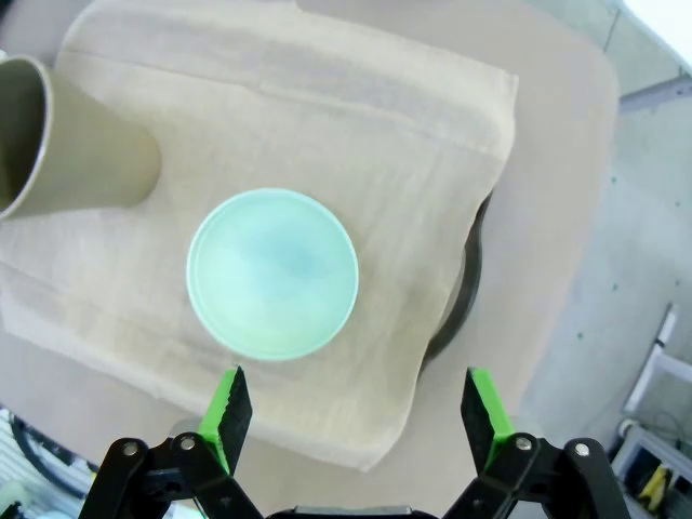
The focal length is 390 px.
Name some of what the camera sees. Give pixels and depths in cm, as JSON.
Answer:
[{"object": "mint bowl", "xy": [270, 271], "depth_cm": 27.0}]

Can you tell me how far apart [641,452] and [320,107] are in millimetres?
1796

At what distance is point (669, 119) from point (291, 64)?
67.97 inches

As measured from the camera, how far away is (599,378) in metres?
1.30

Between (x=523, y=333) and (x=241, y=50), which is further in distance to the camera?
(x=523, y=333)

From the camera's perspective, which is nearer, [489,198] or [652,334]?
[489,198]

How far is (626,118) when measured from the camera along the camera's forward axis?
1.17 m

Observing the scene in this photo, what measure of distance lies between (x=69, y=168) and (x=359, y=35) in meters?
0.24

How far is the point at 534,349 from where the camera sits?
329 mm

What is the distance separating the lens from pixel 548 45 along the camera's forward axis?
11.52 inches

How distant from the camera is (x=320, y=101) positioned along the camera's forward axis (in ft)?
0.94

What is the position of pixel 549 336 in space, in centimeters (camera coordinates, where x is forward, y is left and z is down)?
(32.8, -18.4, 6.4)

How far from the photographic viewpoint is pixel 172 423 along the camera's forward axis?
321mm

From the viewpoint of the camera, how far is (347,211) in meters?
0.30

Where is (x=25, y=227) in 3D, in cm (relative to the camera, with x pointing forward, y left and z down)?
(28.4, 31.3, -3.9)

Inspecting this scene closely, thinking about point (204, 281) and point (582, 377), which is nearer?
point (204, 281)

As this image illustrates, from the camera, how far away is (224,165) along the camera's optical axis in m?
0.29

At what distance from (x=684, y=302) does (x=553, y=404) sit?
31.69 inches
